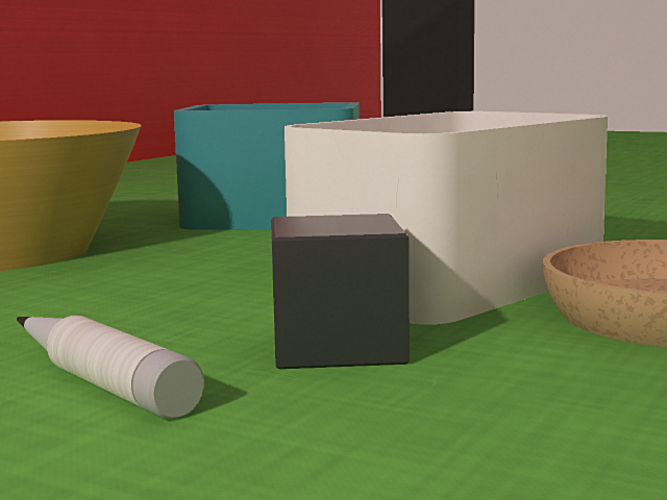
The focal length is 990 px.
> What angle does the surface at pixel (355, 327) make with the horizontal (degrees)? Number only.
90
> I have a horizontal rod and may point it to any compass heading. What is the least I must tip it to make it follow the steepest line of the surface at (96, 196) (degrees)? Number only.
63
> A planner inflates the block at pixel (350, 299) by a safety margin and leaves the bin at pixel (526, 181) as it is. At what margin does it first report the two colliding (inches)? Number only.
0.4
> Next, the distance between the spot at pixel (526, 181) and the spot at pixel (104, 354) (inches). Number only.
7.5
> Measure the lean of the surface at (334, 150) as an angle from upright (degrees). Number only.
0
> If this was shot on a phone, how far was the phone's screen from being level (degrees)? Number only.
79
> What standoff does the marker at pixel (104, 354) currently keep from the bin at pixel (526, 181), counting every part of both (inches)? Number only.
4.2
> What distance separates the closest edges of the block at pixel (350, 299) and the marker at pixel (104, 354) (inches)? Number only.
1.5
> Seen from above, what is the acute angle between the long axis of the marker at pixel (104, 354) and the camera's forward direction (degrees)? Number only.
41
